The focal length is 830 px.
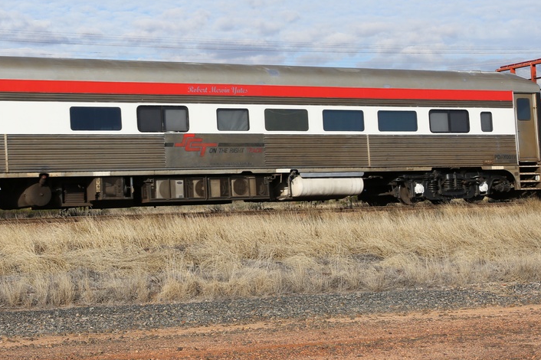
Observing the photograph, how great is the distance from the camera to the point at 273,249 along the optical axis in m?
12.4

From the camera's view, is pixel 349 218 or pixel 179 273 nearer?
pixel 179 273

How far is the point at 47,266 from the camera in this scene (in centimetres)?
1083

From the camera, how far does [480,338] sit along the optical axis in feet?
21.7

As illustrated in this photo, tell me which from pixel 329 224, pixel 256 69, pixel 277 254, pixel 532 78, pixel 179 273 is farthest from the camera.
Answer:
pixel 532 78

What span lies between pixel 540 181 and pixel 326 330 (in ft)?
52.7

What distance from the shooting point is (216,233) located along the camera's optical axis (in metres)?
14.0

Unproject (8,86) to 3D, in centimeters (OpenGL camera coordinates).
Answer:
(-495, 177, -1530)

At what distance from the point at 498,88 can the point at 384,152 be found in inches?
150

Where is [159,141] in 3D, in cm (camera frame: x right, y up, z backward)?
(-227, 79, -1681)

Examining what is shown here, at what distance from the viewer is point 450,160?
20.3m

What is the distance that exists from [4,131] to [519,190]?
12997mm

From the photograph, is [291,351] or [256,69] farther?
[256,69]

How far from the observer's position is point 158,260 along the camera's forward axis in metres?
11.4

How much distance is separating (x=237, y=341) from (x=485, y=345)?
1.86 metres

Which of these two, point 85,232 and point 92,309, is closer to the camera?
point 92,309

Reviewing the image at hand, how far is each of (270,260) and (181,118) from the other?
20.9 ft

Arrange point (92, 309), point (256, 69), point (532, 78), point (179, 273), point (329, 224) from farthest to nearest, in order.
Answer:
point (532, 78)
point (256, 69)
point (329, 224)
point (179, 273)
point (92, 309)

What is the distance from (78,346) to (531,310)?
4.21 m

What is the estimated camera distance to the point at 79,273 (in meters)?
10.4

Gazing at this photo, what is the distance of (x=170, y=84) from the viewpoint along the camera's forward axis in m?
16.9

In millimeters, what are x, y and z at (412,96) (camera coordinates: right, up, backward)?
(3275, 1933, -19690)

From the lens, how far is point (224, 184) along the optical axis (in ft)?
58.8
